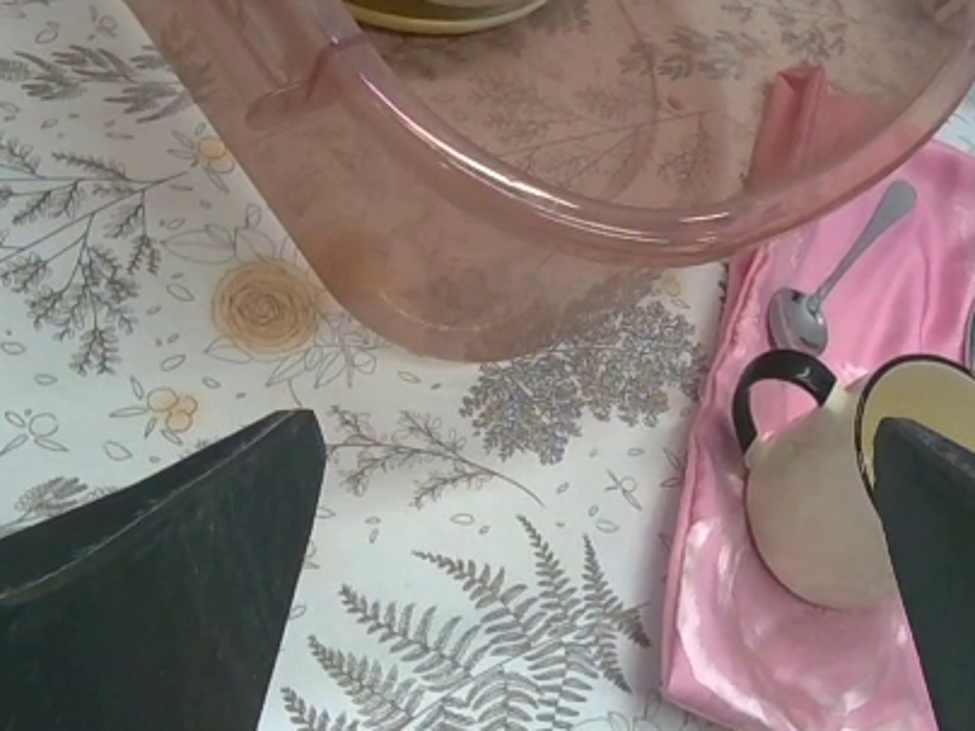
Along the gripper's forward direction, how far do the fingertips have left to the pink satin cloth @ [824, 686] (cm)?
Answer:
4.7 cm
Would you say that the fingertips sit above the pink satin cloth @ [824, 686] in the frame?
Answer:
Yes
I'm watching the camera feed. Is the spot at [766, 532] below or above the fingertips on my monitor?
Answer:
Below
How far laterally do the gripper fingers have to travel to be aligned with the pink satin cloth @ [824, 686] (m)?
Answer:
Right: 0.088 m
